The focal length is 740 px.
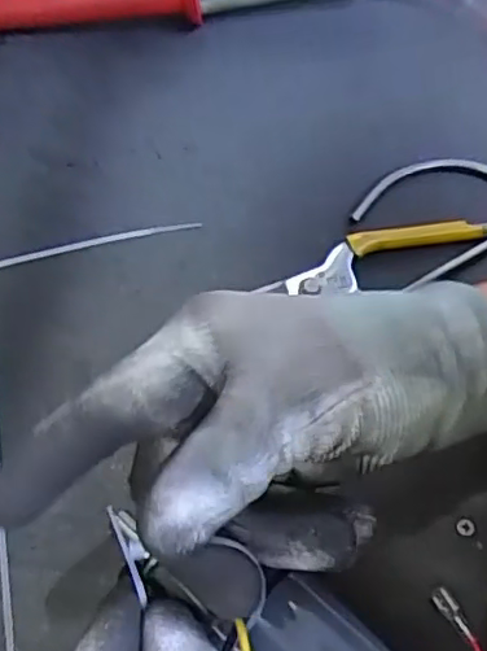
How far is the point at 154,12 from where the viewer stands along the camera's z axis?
442 mm

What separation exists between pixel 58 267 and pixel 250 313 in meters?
0.175

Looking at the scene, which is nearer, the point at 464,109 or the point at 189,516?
the point at 189,516

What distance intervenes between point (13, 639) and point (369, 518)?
169 mm

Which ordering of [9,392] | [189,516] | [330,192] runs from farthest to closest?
[330,192] → [9,392] → [189,516]

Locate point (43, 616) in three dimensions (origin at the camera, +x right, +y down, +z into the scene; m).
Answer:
(-0.086, 0.125, 0.304)

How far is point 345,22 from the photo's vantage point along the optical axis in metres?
0.447

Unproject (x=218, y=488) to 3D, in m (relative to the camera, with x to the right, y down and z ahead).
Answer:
(-0.007, 0.047, 0.211)

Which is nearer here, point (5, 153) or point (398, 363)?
point (398, 363)

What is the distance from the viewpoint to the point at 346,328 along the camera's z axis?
227 millimetres

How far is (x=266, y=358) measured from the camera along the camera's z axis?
219 millimetres

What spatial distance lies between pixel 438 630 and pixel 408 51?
1.032ft

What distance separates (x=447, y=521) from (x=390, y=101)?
23.2 centimetres

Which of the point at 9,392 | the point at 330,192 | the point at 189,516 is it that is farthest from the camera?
the point at 330,192

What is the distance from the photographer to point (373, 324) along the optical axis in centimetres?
22.9

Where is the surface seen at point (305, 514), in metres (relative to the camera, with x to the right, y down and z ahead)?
(0.019, 0.058, 0.223)

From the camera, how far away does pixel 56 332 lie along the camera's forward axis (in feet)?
1.181

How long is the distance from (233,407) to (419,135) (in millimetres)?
258

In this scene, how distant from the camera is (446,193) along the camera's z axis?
40.3 centimetres

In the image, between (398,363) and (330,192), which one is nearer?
(398,363)

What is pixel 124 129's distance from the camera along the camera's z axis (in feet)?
1.368

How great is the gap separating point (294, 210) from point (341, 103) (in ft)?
0.247

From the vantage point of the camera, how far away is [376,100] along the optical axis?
0.426 metres
